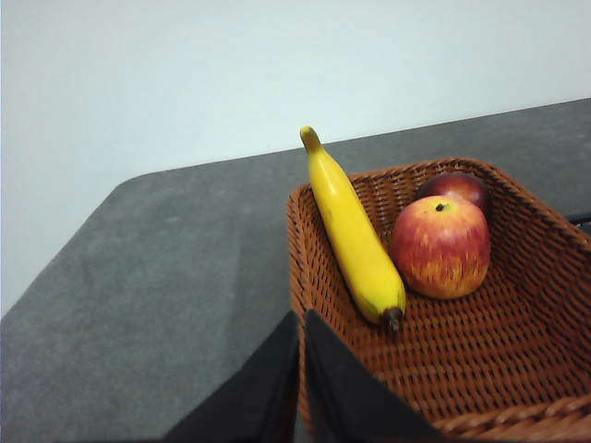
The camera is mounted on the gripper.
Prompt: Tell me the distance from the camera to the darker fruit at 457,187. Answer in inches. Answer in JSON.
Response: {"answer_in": 13.4}

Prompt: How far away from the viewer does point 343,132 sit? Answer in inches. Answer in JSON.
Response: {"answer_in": 28.3}

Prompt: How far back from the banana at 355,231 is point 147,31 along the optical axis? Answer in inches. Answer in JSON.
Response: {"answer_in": 11.5}

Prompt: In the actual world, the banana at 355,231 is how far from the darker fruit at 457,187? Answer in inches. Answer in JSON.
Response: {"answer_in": 3.6}

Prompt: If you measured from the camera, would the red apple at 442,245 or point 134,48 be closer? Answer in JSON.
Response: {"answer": "red apple at 442,245"}

